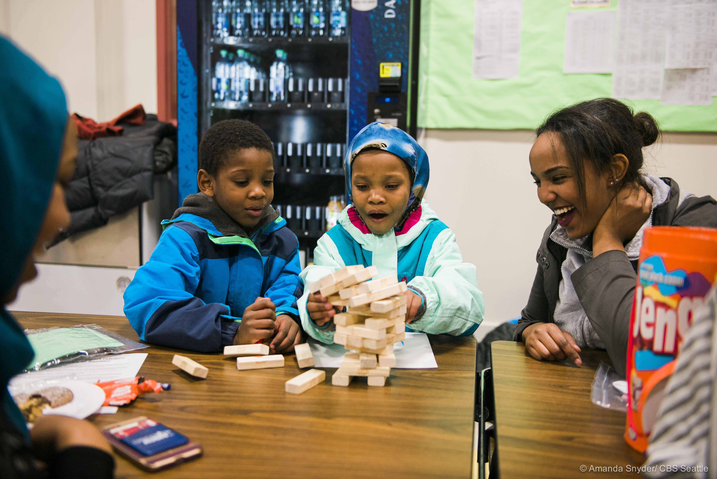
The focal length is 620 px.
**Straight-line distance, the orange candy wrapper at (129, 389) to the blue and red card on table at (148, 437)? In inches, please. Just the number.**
5

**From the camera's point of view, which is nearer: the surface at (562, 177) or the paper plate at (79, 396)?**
paper plate at (79, 396)

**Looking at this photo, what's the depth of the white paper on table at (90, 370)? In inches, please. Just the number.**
36

